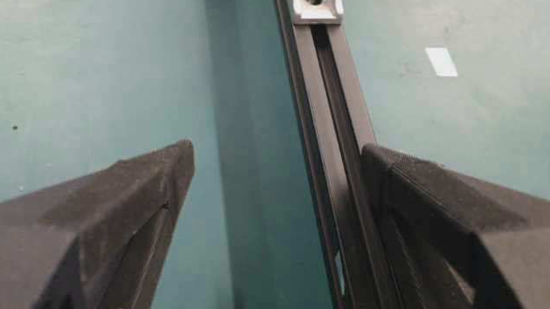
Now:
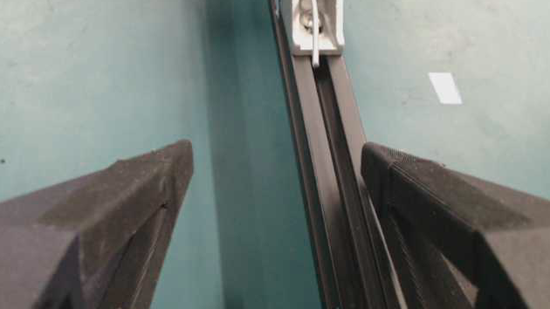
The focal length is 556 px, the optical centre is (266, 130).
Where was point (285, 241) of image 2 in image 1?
[288, 203]
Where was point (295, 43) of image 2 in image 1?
[296, 12]
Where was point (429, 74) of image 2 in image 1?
[426, 49]
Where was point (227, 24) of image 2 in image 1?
[229, 2]
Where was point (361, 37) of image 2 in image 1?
[360, 15]
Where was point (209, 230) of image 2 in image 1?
[214, 192]
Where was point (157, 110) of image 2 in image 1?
[163, 82]
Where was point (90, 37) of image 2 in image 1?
[97, 14]
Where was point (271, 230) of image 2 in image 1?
[273, 192]
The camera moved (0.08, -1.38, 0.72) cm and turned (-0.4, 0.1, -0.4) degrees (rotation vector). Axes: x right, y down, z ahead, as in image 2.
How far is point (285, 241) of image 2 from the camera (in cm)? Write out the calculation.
In image 1: (288, 203)
Lens distortion: small
Without the rotation = (288, 203) rotated by (0.4, -0.1, 0.4) degrees = (287, 199)
Parallax in y = 199 - 241 = -42 px
Pixels from centre = 199 - 130 = 69 px
Depth = (focal length * move down - pixels from centre * move ahead) / parallax = (556 * (-1.38) - 69 * 0.72) / (-42) = (-767.28 - 49.68) / (-42) = -816.96 / (-42) = 19.5 cm
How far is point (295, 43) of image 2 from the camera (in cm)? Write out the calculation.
In image 1: (296, 12)
Lens distortion: small
Without the rotation = (296, 12) rotated by (0.4, -0.1, 0.4) degrees = (296, 8)
Parallax in y = 8 - 43 = -35 px
Pixels from centre = 8 - 130 = -122 px
Depth = (focal length * move down - pixels from centre * move ahead) / parallax = (556 * (-1.38) - (-122) * 0.72) / (-35) = (-767.28 - (-87.84)) / (-35) = -679.44 / (-35) = 19.4 cm
